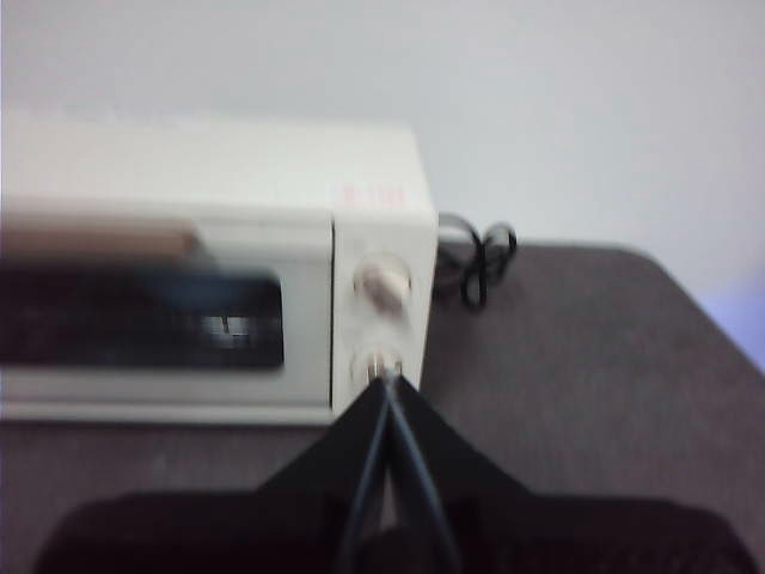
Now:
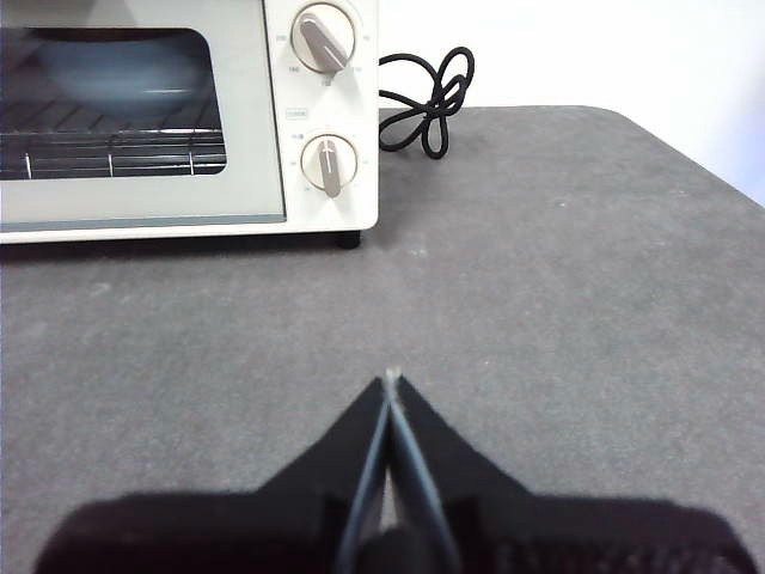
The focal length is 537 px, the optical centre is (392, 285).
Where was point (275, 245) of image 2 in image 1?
hidden
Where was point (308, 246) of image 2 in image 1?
hidden
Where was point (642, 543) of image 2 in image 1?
on the gripper
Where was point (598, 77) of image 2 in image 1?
[635, 221]
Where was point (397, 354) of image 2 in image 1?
out of view
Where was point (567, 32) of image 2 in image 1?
[608, 182]
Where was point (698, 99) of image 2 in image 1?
[734, 248]
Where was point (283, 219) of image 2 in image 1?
[328, 409]
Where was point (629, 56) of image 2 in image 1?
[667, 206]
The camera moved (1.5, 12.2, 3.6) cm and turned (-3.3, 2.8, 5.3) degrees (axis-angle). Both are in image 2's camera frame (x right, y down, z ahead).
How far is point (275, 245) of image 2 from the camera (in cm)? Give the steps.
In image 1: hidden, so can't triangulate
Estimated depth ≈ 41.5 cm
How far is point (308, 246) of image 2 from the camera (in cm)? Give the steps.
In image 1: hidden, so can't triangulate
Estimated depth ≈ 41.6 cm
